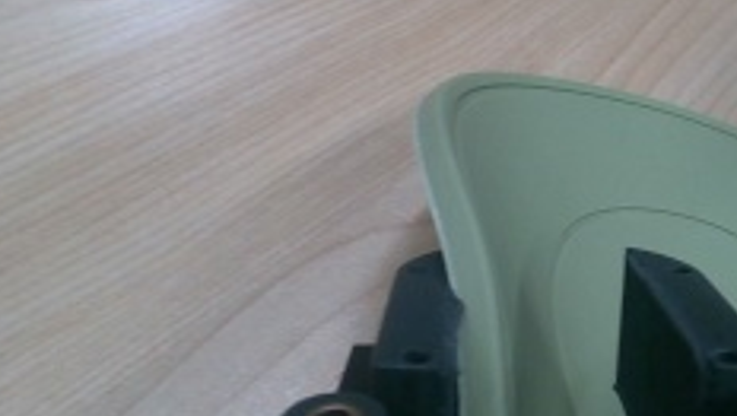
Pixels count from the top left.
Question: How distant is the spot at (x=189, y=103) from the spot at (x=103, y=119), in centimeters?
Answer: approximately 2.0 cm

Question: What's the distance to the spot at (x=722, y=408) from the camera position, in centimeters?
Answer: approximately 6.7 cm

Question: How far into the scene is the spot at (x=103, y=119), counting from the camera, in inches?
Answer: approximately 6.8 in

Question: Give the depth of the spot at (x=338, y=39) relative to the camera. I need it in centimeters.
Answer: approximately 20.0 cm

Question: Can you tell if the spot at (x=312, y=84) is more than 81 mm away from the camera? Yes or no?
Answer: yes

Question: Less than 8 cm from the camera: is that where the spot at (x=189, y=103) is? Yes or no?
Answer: no

